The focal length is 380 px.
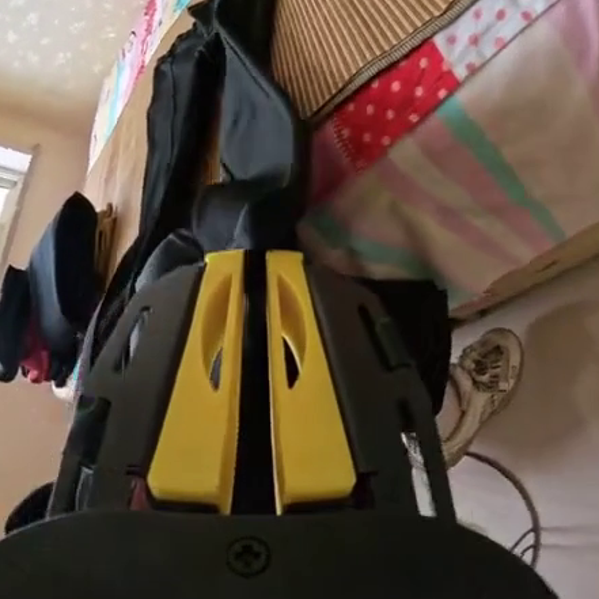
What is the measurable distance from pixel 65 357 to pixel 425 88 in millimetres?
994

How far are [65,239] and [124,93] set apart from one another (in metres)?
0.758

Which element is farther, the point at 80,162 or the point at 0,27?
the point at 80,162

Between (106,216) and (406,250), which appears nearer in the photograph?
(406,250)

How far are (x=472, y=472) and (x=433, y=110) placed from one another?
2.511ft

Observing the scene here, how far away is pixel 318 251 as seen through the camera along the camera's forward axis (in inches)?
13.98

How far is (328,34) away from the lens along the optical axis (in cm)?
30.3

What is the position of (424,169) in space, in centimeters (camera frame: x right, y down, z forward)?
(9.3, -9.3, 26.2)

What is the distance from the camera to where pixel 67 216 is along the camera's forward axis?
75.8 centimetres

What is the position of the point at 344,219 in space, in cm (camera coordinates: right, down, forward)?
(3.9, -6.8, 32.0)

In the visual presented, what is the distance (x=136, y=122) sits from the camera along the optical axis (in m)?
0.860

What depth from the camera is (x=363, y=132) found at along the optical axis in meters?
0.269

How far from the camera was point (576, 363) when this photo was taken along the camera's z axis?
1.986 ft

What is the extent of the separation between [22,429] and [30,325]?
0.851m

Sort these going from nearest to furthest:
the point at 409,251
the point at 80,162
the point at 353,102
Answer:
the point at 353,102 < the point at 409,251 < the point at 80,162

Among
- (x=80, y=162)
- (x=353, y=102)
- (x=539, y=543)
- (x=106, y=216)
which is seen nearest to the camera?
(x=353, y=102)

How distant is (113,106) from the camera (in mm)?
1268

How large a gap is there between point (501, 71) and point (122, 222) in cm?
76.1

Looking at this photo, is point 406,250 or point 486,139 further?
point 406,250

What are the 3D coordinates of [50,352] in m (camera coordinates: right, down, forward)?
(-0.635, 0.149, 0.844)

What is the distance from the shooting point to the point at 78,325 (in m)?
0.708

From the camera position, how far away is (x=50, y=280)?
71.5 centimetres

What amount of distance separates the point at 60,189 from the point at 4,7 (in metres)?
1.013
